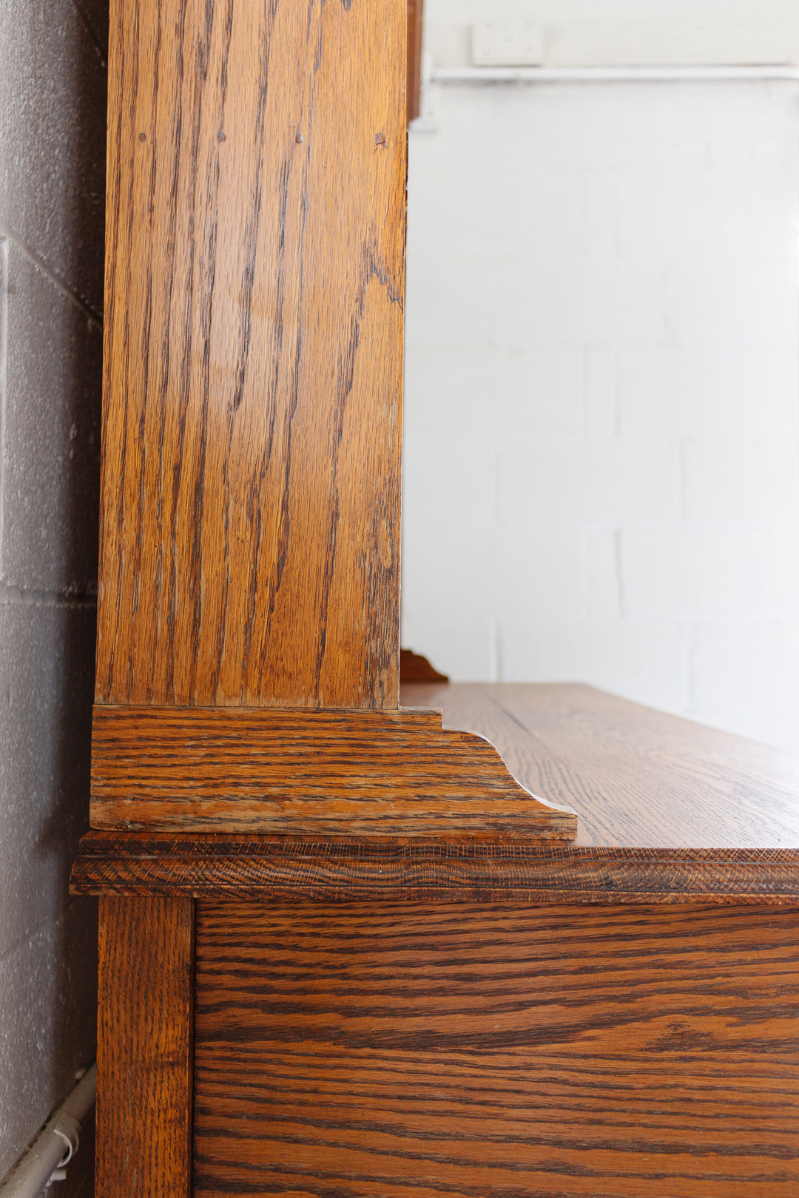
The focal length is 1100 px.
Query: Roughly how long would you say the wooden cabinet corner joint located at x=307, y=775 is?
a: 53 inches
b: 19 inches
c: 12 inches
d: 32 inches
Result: c
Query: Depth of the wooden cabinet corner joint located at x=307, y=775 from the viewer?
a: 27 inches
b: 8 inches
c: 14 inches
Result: a
